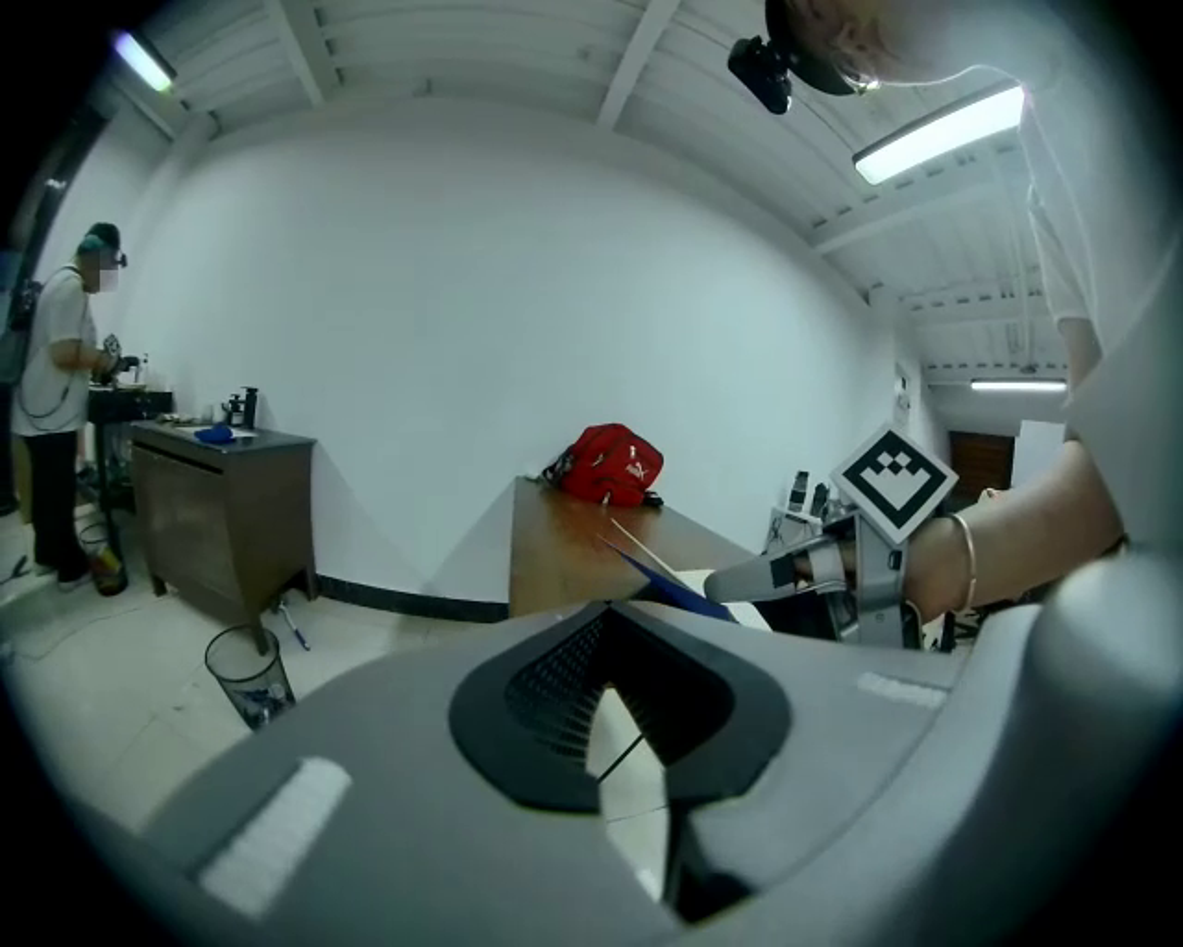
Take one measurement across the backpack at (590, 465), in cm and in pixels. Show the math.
Real span ≈ 42.1 cm
Edges: (551, 465), (662, 465)
Apparent span = 662 − 551 = 111 px
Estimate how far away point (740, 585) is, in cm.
18.4
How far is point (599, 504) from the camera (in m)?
0.922
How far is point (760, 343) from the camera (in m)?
1.343
